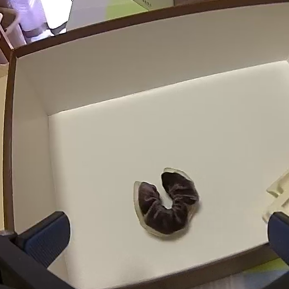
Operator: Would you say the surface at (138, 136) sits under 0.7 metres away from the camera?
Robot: Yes.
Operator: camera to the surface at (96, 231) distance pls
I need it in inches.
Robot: 12.1 inches.
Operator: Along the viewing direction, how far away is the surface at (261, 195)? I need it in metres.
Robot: 0.305 metres.
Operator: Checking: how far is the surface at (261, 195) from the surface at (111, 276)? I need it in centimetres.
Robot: 17.3 centimetres.
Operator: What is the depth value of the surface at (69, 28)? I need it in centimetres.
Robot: 48.0 centimetres.
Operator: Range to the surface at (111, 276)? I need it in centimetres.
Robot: 28.2 centimetres.
